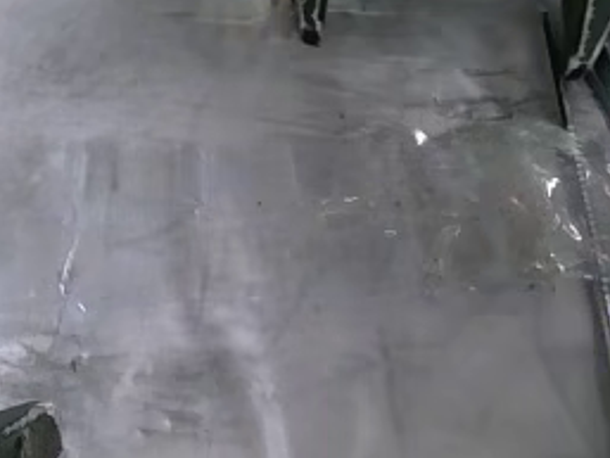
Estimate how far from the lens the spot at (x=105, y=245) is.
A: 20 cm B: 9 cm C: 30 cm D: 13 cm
D
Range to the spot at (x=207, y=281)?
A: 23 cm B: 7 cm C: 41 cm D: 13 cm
D
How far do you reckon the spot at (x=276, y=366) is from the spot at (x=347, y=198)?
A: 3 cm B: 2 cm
A
